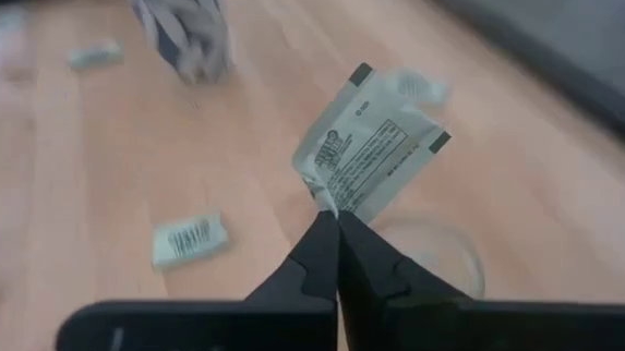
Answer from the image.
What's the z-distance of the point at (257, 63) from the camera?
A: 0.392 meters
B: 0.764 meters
A
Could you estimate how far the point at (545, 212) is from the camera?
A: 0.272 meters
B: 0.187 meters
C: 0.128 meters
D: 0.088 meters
A
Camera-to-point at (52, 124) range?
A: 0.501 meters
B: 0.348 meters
B
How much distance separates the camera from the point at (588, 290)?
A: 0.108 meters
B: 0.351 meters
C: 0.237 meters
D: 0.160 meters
C
